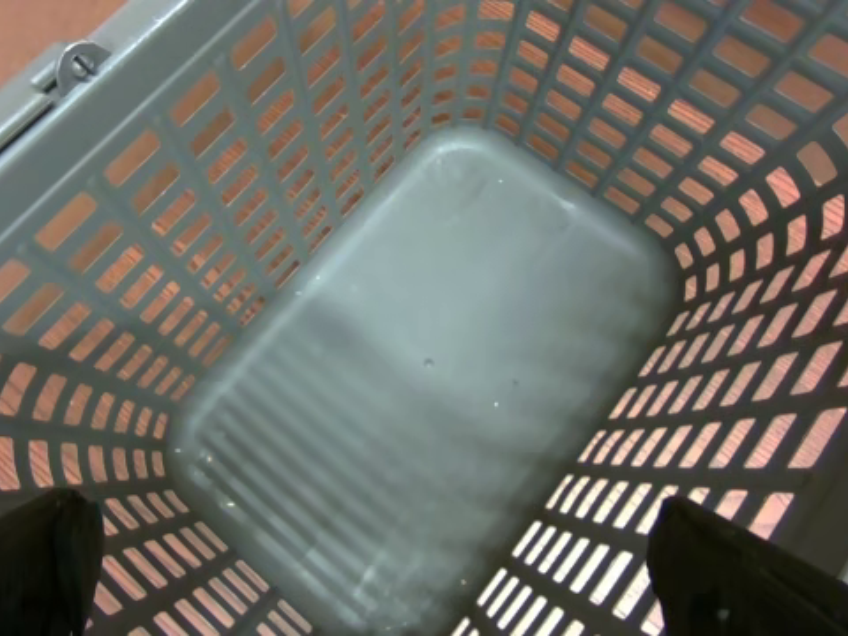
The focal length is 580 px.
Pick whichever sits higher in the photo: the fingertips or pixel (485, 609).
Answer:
the fingertips
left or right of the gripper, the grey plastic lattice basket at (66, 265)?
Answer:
left
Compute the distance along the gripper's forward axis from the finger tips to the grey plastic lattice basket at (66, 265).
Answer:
approx. 14.8 cm
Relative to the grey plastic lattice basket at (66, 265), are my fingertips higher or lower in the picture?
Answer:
lower
